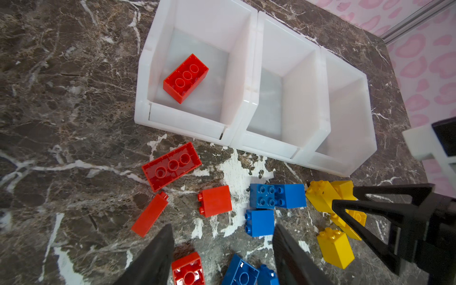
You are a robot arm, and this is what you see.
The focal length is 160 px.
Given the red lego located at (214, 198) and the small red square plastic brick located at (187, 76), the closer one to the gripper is the red lego.
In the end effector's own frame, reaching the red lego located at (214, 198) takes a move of 0.3 in to the left, 2.7 in down and 3.8 in forward.
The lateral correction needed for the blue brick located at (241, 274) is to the right.
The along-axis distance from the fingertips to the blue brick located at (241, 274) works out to 1.8 in.
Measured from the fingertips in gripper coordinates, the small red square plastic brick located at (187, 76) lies 1.9 in to the left, 2.5 in up and 7.4 in forward.
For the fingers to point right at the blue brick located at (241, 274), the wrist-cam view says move down.
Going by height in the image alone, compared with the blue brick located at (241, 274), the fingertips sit higher.
